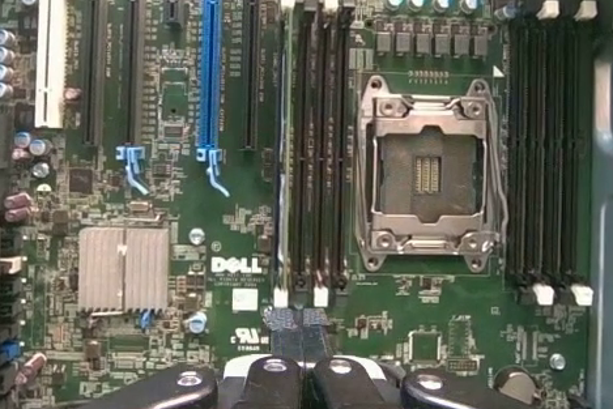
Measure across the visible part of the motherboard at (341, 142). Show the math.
Actual size ≈ 30.9 cm
Opposite edges: (13, 141), (588, 143)
Apparent size = √((588 − 13)² + (143 − 141)²) = 575 px
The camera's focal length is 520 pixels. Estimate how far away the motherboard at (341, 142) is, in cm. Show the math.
Distance from the camera = focal length × actual size / apparent size = 520 × 30.9 / 575 = 27.9 cm
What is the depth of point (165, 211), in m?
0.273
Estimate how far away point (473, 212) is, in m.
0.277
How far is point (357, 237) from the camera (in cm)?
27.6
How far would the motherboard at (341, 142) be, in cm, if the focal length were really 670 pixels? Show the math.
Distance from the camera = focal length × actual size / apparent size = 670 × 30.9 / 575 = 36.0 cm
